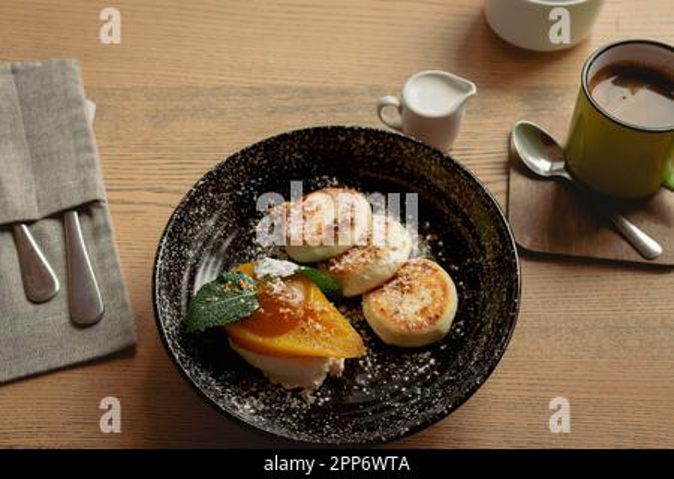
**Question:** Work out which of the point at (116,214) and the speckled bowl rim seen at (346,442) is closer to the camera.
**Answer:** The speckled bowl rim seen at (346,442)

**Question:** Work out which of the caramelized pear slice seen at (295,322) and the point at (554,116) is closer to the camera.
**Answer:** The caramelized pear slice seen at (295,322)

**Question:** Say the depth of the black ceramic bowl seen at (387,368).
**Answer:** About 887 mm

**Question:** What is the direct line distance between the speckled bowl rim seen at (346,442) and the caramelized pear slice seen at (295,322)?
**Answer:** About 92 mm

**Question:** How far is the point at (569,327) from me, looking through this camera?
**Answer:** About 923 mm

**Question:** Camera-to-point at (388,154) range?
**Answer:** About 961 mm

